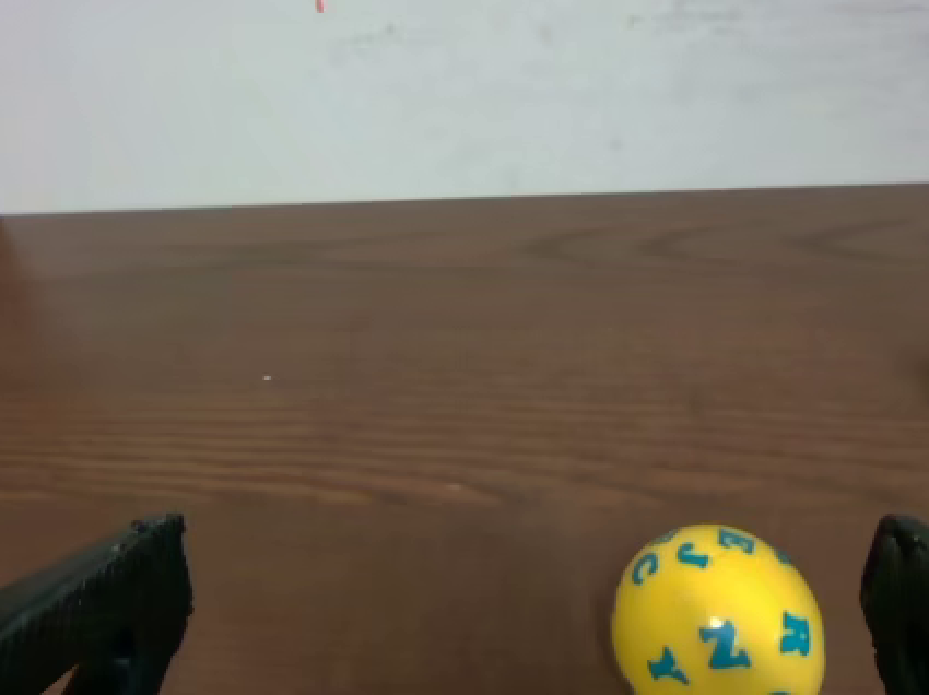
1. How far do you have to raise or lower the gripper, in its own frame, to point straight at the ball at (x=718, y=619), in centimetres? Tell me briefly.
Move the gripper 9.6 cm down.
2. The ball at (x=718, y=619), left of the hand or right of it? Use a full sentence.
In the photo, the ball at (x=718, y=619) is found to the right of the gripper.
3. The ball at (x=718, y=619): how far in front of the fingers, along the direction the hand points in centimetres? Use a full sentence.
Depth-wise, along the approach, the ball at (x=718, y=619) lies in front of the fingers by 7.0 cm.
